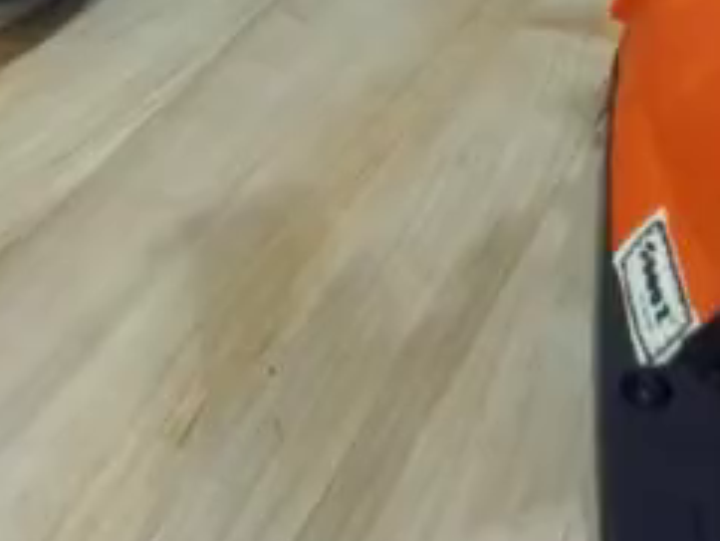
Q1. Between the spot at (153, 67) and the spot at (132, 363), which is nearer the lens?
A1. spot at (132, 363)

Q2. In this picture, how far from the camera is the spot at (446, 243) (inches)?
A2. 12.7

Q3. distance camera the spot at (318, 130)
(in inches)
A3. 14.4

